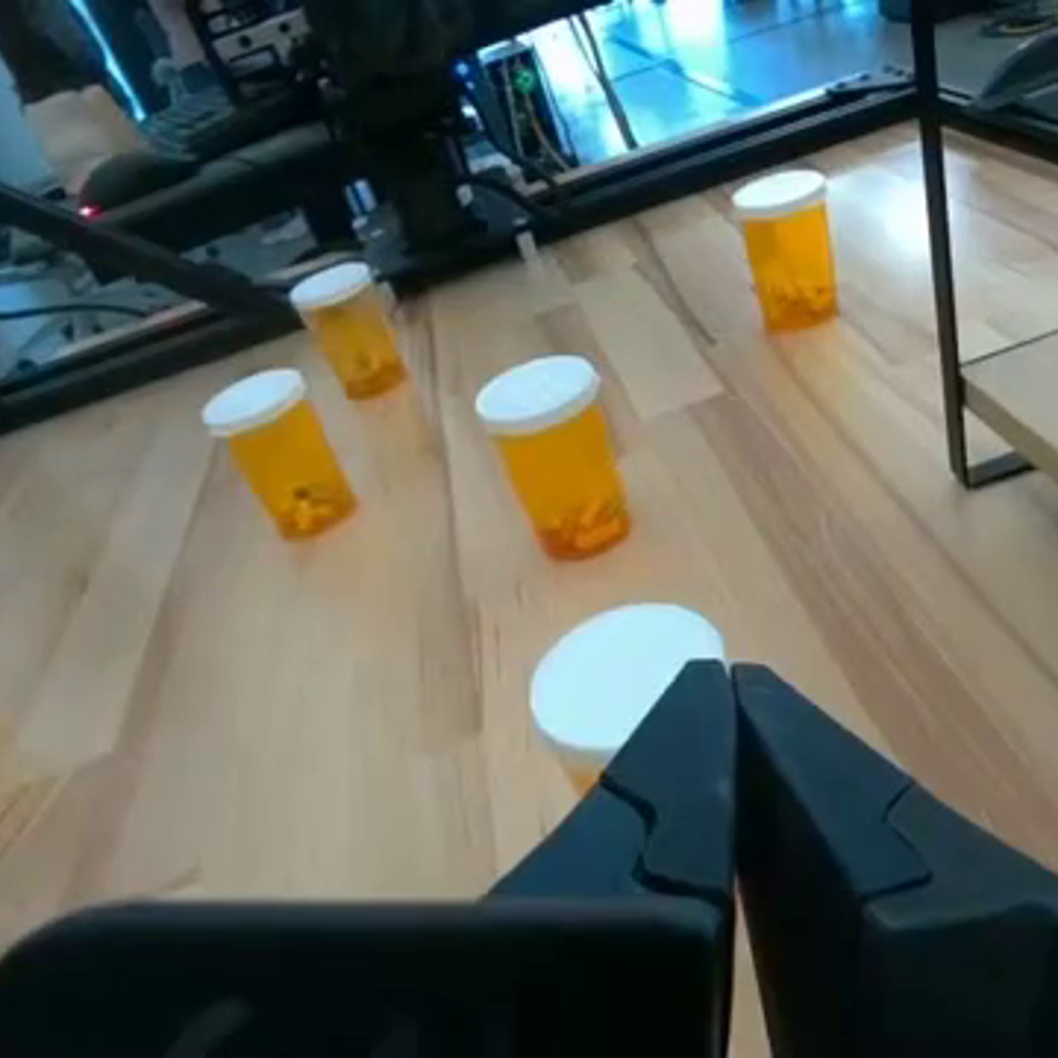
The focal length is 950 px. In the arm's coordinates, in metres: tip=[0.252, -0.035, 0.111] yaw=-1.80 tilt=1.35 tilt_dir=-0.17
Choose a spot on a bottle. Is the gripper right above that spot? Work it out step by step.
Bottle: at (627, 683)
Where the gripper would land: below the image
Error right in the image ~ -0.032 m
Error up in the image ~ 0.074 m
Image right, in the arm's axes = (cos(yaw), sin(yaw)) = (cos(-1.80), sin(-1.80)) = (-0.227, -0.974)
Image up, in the arm's axes = (-sin(yaw), cos(yaw)) = (0.974, -0.227)
Move = error right * image right + error up * image up = -0.032 * (-0.227, -0.974) + 0.074 * (0.974, -0.227) = (0.079, 0.014) m
New position = tip + move = (0.252, -0.035) + (0.079, 0.014) = (0.331, -0.021) m
Distance to move = sqrt(0.079**2 + 0.014**2) = 0.080 m
Lined up (within 0.02 m)? 0.080 >= 0.02, so no
